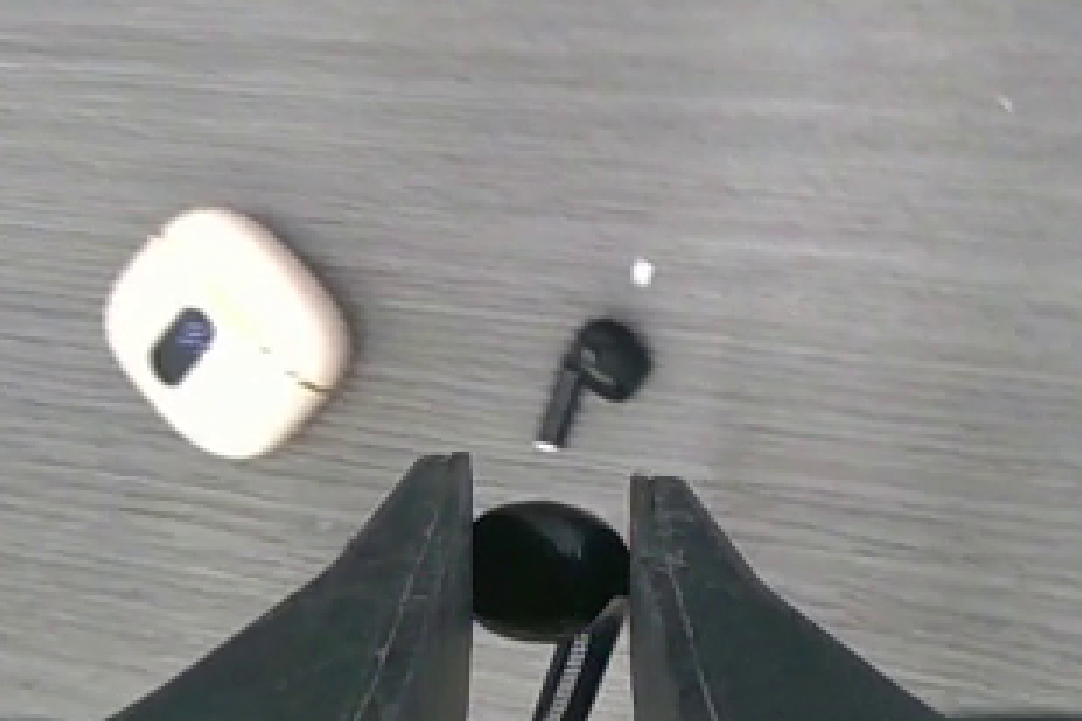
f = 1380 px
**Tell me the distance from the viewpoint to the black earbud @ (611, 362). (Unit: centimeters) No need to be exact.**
28 centimeters

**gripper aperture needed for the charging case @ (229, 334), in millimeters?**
53 millimeters

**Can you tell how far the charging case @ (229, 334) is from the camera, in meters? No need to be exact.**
0.29 meters

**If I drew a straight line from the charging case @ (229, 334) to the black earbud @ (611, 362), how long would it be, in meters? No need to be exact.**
0.08 meters

